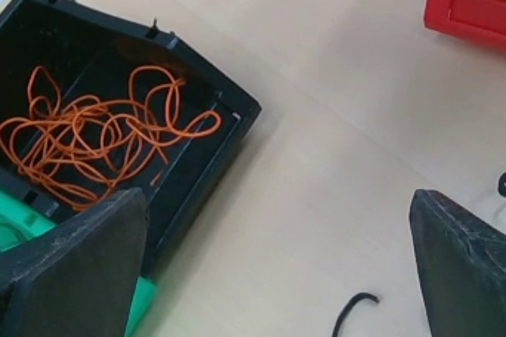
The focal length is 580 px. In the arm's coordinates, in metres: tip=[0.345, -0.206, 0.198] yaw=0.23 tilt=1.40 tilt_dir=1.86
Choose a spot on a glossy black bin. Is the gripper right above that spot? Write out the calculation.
Glossy black bin: at (90, 48)
Spot straight below the gripper: (398, 327)
Offset right in the picture ~ -0.193 m
Offset up in the picture ~ 0.194 m
Picture right, in the arm's axes = (cos(yaw), sin(yaw)) = (cos(0.23), sin(0.23)) = (0.974, 0.228)
Picture up, in the arm's axes = (-sin(yaw), cos(yaw)) = (-0.228, 0.974)
Move = offset right * picture right + offset up * picture up = -0.193 * (0.974, 0.228) + 0.194 * (-0.228, 0.974) = (-0.232, 0.145) m
Goal = tip + move = (0.345, -0.206) + (-0.232, 0.145) = (0.113, -0.061) m
Length of the move = sqrt((-0.232)**2 + 0.145**2) = 0.274 m
Lined up (within 0.02 m)? 0.274 >= 0.02, so no
